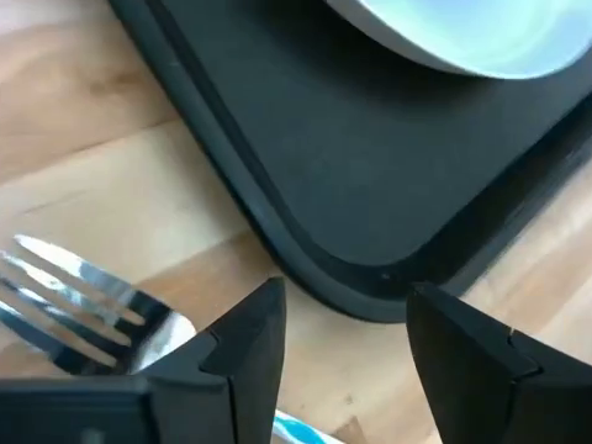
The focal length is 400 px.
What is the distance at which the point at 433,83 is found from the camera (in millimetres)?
198

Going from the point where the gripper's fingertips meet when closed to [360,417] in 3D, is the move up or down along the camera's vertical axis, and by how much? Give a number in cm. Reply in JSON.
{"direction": "down", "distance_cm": 6.6}

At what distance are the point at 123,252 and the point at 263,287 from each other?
0.06m

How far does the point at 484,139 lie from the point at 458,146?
2.0 centimetres

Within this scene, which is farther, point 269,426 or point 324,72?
point 324,72

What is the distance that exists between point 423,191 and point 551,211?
11.0 centimetres

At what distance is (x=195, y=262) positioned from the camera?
145 mm

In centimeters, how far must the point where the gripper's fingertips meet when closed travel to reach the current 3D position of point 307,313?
5.8

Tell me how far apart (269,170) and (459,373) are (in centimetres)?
10.6

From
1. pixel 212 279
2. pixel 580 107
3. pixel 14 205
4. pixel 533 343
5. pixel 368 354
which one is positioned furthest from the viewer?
pixel 580 107

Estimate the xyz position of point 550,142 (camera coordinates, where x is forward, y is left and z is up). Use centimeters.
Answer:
(22.8, -15.0, 4.7)

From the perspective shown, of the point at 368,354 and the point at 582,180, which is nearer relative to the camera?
the point at 368,354

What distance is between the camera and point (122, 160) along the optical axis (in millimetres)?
135

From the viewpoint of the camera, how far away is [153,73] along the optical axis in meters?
0.13

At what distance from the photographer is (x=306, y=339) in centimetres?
16.3

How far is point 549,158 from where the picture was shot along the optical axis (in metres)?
0.22

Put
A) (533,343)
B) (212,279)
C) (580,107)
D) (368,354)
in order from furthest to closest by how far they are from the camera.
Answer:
(580,107), (368,354), (212,279), (533,343)

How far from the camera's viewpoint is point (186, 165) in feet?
0.47

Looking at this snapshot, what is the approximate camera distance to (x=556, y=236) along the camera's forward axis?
242 mm

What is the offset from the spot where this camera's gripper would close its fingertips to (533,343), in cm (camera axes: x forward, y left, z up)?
(-4.2, -2.7, -0.1)

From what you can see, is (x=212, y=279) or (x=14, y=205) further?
(x=212, y=279)

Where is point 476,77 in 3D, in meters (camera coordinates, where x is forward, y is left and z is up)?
(0.213, -0.098, 0.079)

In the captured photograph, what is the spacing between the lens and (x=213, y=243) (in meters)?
0.15

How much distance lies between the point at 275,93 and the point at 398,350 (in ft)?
0.42

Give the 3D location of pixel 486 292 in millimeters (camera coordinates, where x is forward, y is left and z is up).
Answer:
(212, -103, -38)

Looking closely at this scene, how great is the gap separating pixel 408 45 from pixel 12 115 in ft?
0.47

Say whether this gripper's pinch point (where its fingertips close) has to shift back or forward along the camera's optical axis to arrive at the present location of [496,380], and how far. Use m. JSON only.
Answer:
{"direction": "back", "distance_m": 0.047}
